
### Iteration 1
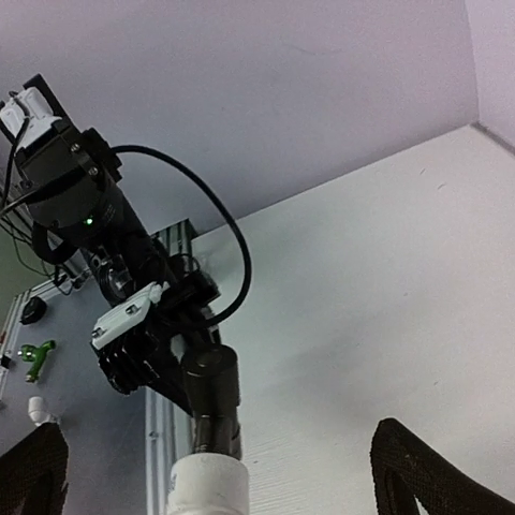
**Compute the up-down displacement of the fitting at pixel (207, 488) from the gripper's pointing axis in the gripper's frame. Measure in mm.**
down 57


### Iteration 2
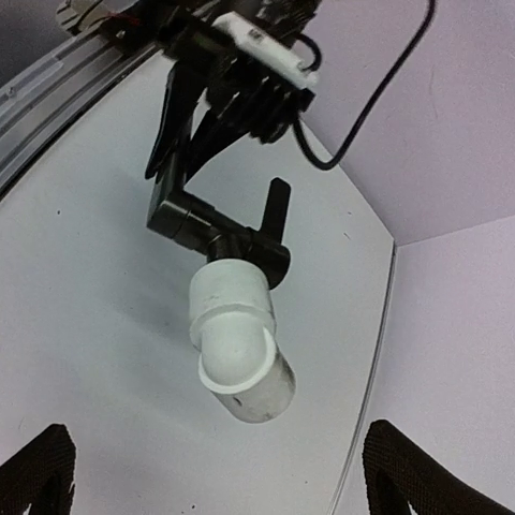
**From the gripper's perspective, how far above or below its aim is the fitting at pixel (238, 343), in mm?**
up 2

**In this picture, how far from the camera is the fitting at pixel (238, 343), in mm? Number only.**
130


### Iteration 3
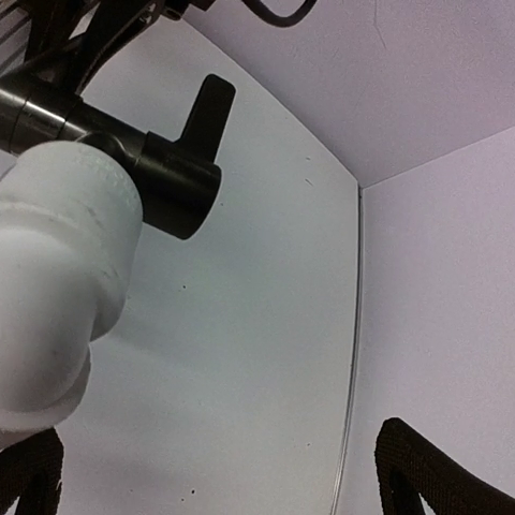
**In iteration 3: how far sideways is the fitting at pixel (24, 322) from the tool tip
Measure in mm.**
left 30

